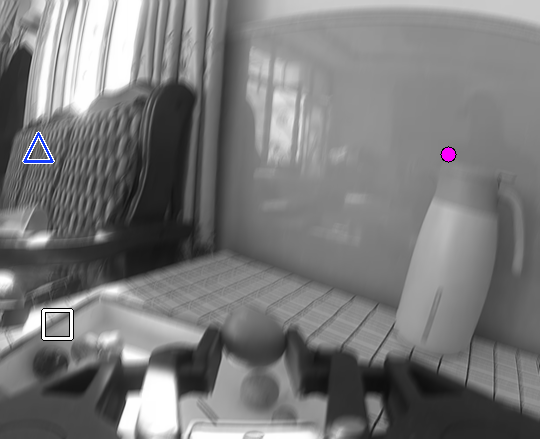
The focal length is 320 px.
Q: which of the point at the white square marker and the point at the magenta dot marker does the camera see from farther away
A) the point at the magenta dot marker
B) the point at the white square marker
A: A
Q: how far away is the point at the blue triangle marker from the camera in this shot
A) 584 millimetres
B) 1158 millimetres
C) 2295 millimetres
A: B
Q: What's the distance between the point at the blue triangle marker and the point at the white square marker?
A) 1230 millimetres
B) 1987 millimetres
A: A
